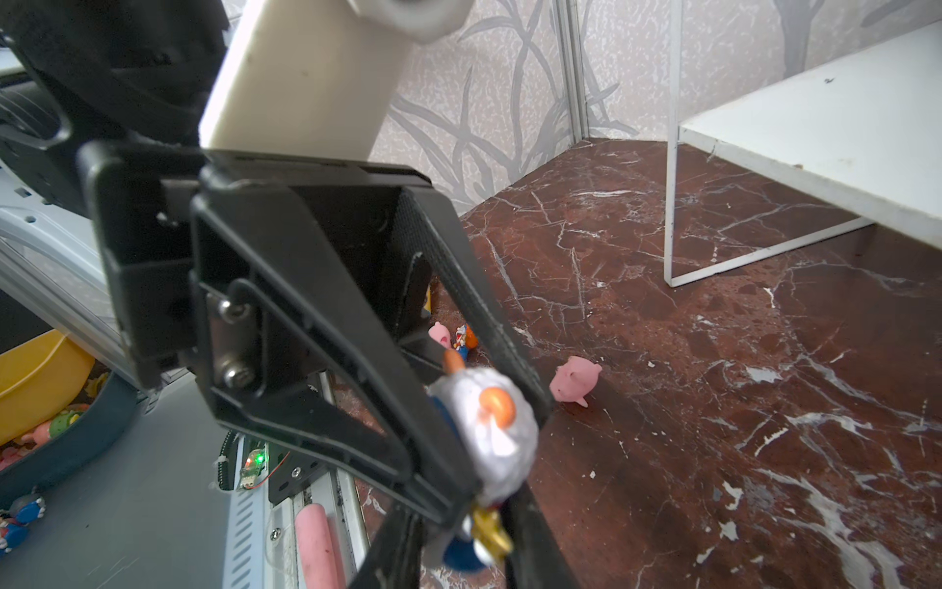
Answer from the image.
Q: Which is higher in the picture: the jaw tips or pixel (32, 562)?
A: In the picture, the jaw tips appear higher than pixel (32, 562).
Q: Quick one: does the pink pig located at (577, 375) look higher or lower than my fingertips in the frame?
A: The pink pig located at (577, 375) is higher in the frame.
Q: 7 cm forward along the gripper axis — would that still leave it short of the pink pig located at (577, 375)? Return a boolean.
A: True
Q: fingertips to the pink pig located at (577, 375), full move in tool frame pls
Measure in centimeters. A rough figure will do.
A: In the end effector's own frame, reaching the pink pig located at (577, 375) takes a move of 10 cm right, 10 cm down and 16 cm forward.
